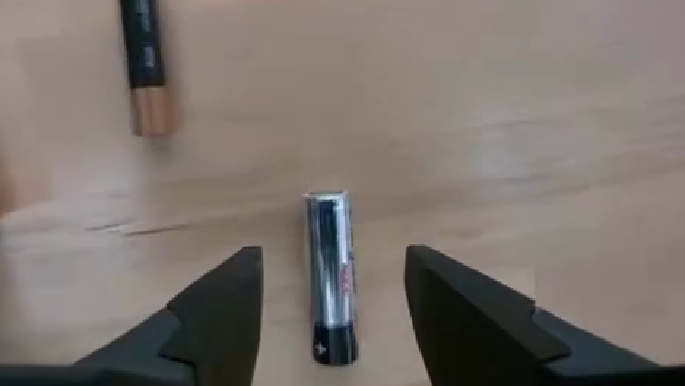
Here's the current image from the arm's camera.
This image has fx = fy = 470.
From where the picture was taken, the spot at pixel (570,246) is about fifteen centimetres away.
From the viewpoint of this photo, the silvery battery near (327,278) is thirteen centimetres away.
The z-distance from the camera to the spot at pixel (79,29) is twelve centimetres.
Straight-line distance, the spot at pixel (79,29) to the silvery battery near (327,278): ten centimetres.
In this image, the depth of the spot at pixel (354,247) is roughly fourteen centimetres.
